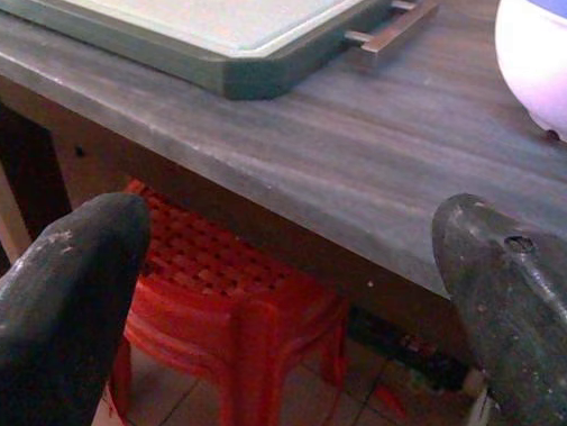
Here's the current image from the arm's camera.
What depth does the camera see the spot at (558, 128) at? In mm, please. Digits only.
223

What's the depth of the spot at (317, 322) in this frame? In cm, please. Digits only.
51

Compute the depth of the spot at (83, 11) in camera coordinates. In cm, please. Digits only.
28

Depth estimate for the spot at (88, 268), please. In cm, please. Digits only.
7

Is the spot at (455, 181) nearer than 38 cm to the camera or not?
yes

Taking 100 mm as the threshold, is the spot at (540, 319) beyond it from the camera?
no

